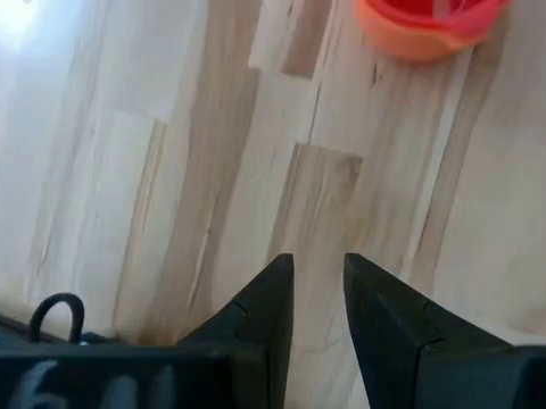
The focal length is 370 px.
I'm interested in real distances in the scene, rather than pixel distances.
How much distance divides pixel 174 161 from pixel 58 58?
0.121 m

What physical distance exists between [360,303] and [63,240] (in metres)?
0.256

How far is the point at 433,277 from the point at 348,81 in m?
0.130

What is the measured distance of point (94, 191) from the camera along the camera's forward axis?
26.8 centimetres

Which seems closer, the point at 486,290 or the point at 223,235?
the point at 486,290

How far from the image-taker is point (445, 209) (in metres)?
0.212

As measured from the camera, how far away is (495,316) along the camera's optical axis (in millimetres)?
206

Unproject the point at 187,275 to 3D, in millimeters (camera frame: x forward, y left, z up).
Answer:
(251, 58, -48)

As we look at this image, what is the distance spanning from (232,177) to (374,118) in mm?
97

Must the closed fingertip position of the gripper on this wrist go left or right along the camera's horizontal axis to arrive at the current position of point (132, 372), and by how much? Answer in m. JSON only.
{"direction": "left", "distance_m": 0.029}

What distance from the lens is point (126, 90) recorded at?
0.261m

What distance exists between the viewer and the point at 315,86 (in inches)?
9.04

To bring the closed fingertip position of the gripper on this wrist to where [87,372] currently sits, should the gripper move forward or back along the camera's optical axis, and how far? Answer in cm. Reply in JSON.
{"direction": "back", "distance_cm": 7.3}

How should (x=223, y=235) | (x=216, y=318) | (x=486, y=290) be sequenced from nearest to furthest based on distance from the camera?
(x=216, y=318), (x=486, y=290), (x=223, y=235)

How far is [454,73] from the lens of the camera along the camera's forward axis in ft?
0.689

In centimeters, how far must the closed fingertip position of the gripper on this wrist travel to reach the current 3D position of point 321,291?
12.7

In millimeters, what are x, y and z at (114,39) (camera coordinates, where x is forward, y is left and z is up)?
(263, 111, 116)

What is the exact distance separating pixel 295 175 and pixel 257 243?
0.050 meters

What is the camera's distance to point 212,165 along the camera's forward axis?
0.246 metres

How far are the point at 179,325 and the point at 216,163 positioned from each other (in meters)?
0.113

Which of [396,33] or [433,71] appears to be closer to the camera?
[396,33]

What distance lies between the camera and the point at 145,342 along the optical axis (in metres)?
0.259

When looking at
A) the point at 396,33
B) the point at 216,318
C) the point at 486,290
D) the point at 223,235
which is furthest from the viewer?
the point at 223,235

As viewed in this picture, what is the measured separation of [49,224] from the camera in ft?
0.908

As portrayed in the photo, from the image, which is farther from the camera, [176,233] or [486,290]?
[176,233]

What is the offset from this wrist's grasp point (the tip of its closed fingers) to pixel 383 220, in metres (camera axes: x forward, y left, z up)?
(0.111, -0.052, 0.010)

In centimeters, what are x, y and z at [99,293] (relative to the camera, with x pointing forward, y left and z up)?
(26.7, 12.4, -6.4)
